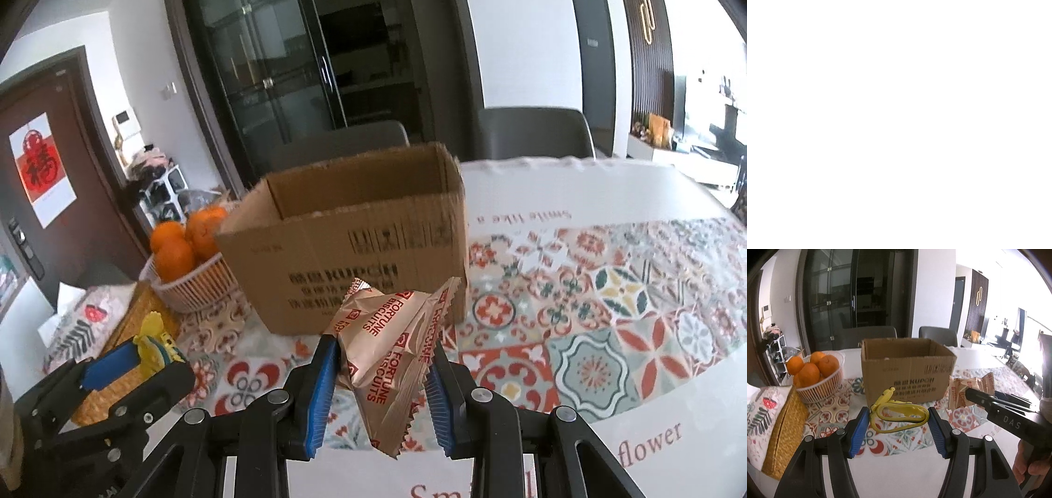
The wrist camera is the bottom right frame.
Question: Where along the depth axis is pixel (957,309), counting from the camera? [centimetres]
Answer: It's roughly 245.4cm from the lens.

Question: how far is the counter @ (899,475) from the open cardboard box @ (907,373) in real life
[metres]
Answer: About 0.222m, straight-line.

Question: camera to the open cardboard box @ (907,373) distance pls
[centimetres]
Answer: It's 25.8cm away.

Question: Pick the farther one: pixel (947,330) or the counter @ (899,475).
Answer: It would be pixel (947,330).

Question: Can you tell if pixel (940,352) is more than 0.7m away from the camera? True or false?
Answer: false

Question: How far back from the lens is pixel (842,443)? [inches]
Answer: I'd estimate 2.5in.

